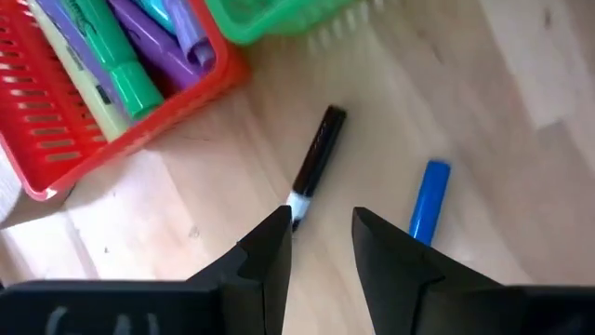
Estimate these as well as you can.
If you stood beside the camera facing the same way as the lens, which side is the blue marker seen at x=430, y=201 on, left or right?
Answer: right
After a left-right flip of the picture, where would the blue marker seen at x=430, y=201 sit relative to the black-and-white marker seen at x=316, y=163: right or left?
Answer: left
